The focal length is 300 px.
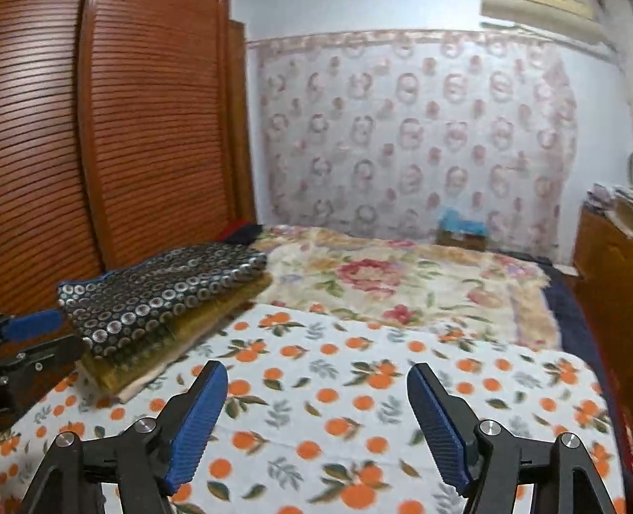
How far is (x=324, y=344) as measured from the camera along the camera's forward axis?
387 mm

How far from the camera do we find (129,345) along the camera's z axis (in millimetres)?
290

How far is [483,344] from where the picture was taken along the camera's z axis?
1.161 ft

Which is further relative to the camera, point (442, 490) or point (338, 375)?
point (338, 375)

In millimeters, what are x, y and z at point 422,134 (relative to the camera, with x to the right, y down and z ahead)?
(692, -819, 1799)

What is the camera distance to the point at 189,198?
111.4 centimetres

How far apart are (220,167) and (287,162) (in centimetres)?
101.4

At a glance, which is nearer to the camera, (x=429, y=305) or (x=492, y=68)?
(x=429, y=305)

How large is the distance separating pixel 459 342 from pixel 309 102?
6.694ft

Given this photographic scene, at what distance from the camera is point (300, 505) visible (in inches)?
7.34

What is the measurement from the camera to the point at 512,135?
1533 millimetres

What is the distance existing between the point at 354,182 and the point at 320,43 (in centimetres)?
108.2

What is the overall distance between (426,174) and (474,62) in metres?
0.879

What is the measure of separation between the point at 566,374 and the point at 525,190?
1.792 m

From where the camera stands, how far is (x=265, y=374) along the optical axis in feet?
1.115

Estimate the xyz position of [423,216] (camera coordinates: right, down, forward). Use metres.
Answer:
(0.736, -0.290, 1.983)

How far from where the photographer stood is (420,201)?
1960mm

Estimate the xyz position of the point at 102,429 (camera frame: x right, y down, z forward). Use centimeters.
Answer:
(-24.9, 19.1, 23.9)

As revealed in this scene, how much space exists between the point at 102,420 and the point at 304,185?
6.942 feet

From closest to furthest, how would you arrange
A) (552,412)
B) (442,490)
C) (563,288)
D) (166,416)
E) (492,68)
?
(166,416) → (442,490) → (552,412) → (563,288) → (492,68)

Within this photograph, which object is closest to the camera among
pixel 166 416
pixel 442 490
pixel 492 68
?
pixel 166 416

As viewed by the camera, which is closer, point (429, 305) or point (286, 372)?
point (286, 372)

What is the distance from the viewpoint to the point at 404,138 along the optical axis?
6.078 feet
